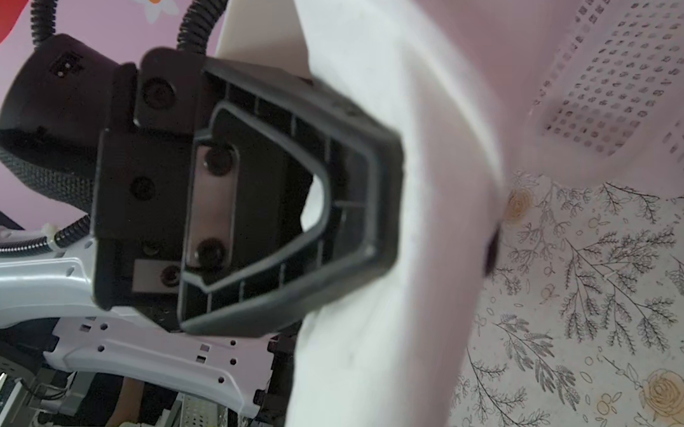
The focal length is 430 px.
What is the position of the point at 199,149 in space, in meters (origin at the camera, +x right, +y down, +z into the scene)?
(-0.035, -0.015, 0.107)

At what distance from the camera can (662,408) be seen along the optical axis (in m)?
0.255

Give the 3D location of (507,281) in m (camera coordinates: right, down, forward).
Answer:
(0.164, 0.063, 0.411)

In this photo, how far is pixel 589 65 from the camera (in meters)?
0.430

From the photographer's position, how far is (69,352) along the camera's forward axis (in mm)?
385

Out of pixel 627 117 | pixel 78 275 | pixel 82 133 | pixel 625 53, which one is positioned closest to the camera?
pixel 82 133

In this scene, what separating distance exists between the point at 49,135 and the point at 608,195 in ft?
1.273

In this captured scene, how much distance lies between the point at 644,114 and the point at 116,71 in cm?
39.8

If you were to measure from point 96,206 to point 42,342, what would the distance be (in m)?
0.336

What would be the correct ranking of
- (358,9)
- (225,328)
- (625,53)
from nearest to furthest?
(358,9) → (225,328) → (625,53)

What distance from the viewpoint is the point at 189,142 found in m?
0.127

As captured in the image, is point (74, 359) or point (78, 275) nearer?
point (78, 275)

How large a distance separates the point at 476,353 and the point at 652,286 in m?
0.166

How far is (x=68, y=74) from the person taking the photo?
0.571 feet

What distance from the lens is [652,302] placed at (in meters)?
0.286

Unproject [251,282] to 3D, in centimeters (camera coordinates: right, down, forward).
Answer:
(-1.8, 1.3, 8.5)

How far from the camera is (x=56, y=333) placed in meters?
0.386

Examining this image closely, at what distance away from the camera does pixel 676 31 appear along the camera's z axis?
1.174 ft

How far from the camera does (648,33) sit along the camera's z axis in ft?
1.253

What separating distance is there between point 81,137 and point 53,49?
1.35 inches

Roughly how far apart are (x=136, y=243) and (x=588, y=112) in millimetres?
421

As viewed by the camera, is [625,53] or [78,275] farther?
[625,53]

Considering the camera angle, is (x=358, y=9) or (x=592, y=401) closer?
(x=358, y=9)
